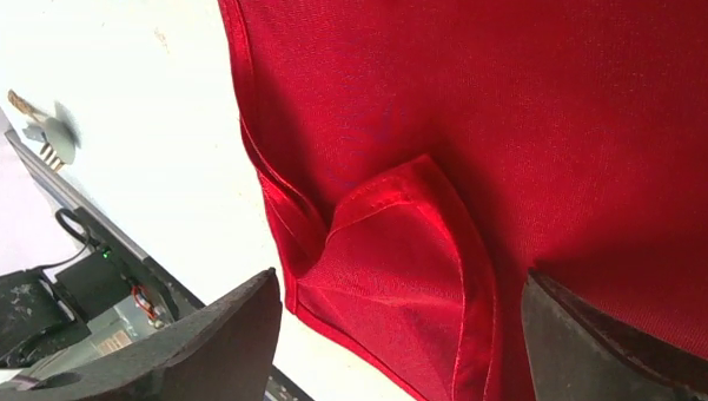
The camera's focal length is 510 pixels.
what is distance of pixel <635, 273> to the camera
Answer in millimeters. A rough figure will do. Just the number. 115
Compute the depth of pixel <503, 111> in camera coordinates. Answer in millimeters. A rough figure will do. Just the number. 121
Would you say pixel <149, 93> is behind pixel <576, 277>, depth-wise, from the camera's view? Reply YES or NO. YES
How far does pixel <182, 304> sit from pixel <662, 310> in millimeters? A rough figure will do. Just the number. 488
Tell me how much more distant pixel <182, 304> is than pixel <436, 28>. Answer in millimeters. A rough figure will do. Just the number. 405
Is pixel <662, 310> less than 80 millimeters out from the lens? Reply YES or NO. NO
